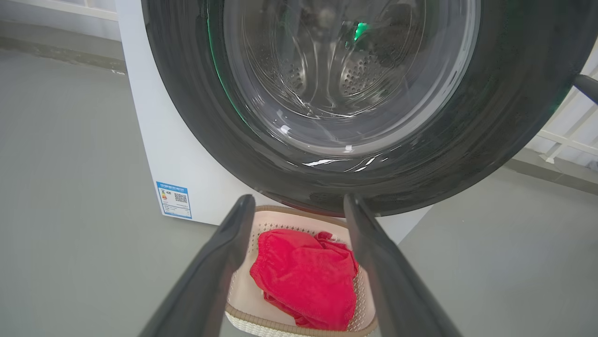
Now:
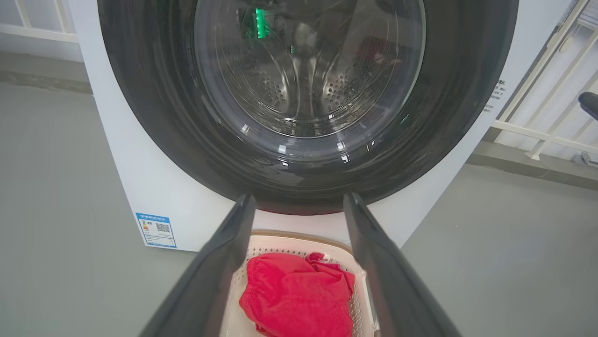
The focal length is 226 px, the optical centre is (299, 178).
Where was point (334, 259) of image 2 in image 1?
[341, 239]
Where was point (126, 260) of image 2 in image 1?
[145, 227]
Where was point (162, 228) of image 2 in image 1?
[180, 198]
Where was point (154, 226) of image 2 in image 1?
[173, 196]
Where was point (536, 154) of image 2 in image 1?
[550, 157]
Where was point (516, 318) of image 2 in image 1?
[515, 314]
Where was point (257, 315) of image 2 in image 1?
[266, 284]
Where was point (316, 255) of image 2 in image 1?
[324, 235]
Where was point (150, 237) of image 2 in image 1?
[167, 206]
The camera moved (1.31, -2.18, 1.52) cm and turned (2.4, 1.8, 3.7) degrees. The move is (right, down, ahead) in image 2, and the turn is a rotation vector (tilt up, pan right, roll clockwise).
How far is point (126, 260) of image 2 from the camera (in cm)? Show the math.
Same point in image 1: (145, 227)
Lens distortion: too large to triangulate
Depth by eye ~ 44.5 cm
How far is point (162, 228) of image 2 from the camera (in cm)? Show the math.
Same point in image 1: (180, 198)
Lens distortion: small
With the camera's turn undone = (180, 198) rotated by (-2.4, -1.8, -3.7) degrees = (172, 216)
Parallax in y = 216 - 228 = -12 px
Pixels from centre = 216 - 178 = 38 px
Depth = (focal length * move down - pixels from centre * move ahead) / parallax = (226 * (-2.18) - 38 * 1.52) / (-12) = (-492.68 - 57.76) / (-12) = -550.44 / (-12) = 45.9 cm
